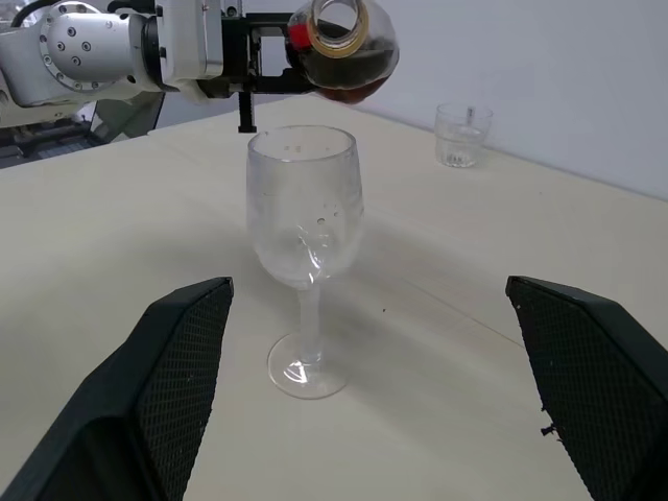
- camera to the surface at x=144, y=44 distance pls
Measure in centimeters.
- 26.6 cm
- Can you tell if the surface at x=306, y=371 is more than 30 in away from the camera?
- no
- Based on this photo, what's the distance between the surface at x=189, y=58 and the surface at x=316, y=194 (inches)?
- 4.0 in
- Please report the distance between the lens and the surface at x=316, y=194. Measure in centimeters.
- 21.4 cm
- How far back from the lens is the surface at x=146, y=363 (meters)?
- 0.063 m
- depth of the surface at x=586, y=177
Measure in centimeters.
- 60.5 cm
